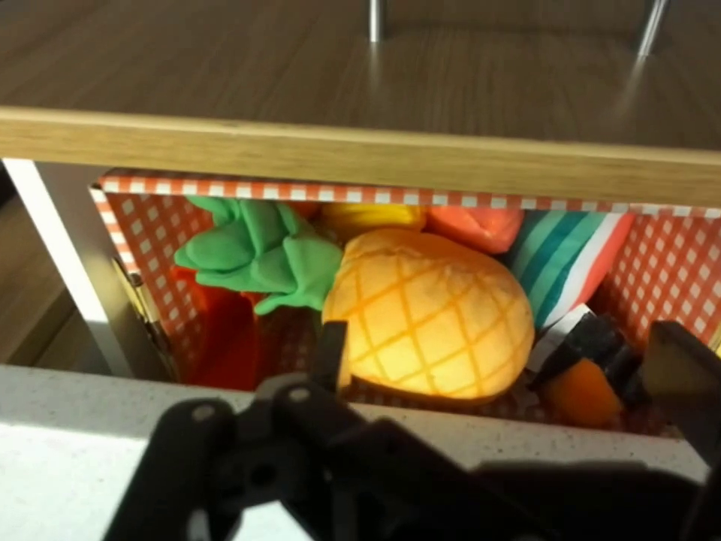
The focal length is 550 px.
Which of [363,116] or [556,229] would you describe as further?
[556,229]

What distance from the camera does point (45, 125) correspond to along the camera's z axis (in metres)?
0.18

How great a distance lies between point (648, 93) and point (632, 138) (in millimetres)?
33

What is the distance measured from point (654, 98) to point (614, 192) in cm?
4.1

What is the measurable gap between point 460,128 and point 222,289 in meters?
0.19

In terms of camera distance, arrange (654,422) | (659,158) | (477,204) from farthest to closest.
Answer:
(654,422), (477,204), (659,158)

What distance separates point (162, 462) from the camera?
9.7 cm

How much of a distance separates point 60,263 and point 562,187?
0.22 meters

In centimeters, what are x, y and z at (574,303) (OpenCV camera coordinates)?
(10.8, 1.6, 27.3)

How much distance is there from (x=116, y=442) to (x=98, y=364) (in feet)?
0.28

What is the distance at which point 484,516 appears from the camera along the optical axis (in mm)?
74

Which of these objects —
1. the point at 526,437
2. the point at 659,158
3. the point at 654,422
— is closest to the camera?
the point at 659,158

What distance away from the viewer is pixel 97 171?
25.2 cm

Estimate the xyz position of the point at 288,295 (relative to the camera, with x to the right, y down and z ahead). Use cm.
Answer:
(-3.4, 1.2, 25.9)

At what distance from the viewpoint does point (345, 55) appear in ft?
0.67

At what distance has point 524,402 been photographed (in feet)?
0.92

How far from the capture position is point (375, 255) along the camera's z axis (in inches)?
9.39

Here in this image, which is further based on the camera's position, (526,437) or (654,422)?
(654,422)

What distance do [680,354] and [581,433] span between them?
10.9cm

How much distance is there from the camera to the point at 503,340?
0.755 ft

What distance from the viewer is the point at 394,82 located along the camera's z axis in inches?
7.34

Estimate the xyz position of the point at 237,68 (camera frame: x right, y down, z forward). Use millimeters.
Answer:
(-43, -71, 197)

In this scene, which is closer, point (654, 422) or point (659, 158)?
point (659, 158)
